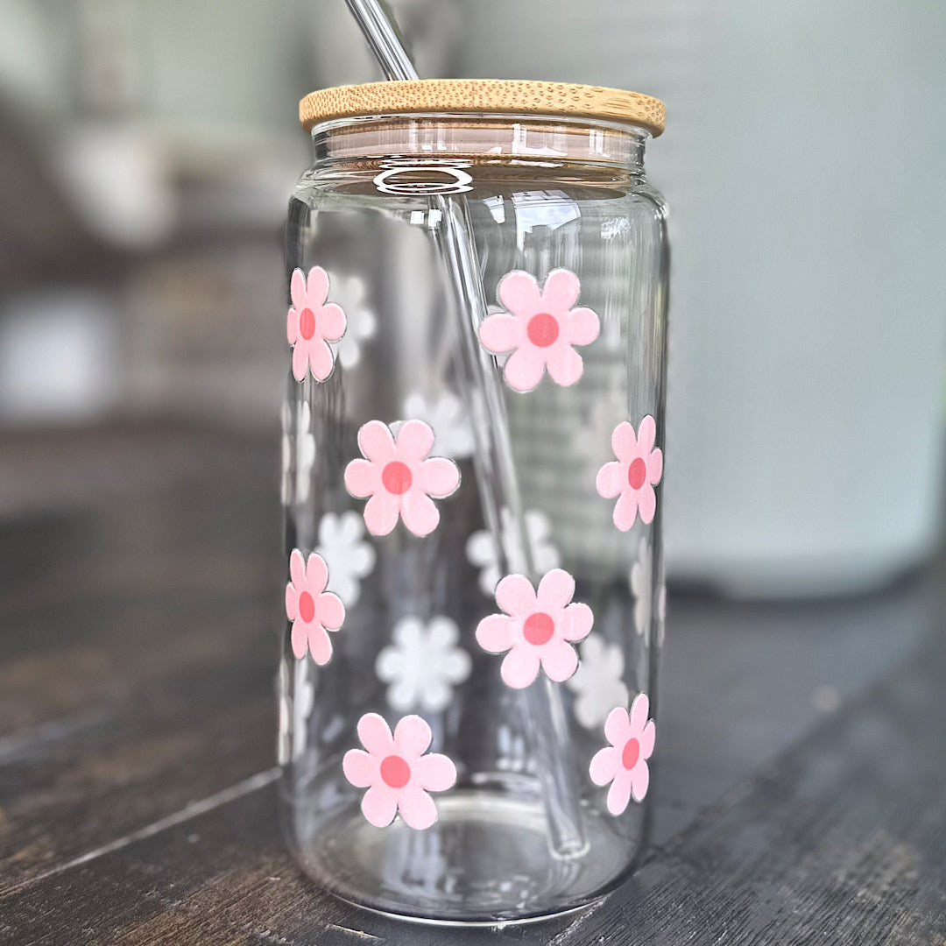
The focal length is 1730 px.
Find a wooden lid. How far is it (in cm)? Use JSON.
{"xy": [481, 102], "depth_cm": 30.9}
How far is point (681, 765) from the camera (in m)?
0.412
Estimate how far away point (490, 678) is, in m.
0.402
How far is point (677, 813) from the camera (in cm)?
38.1
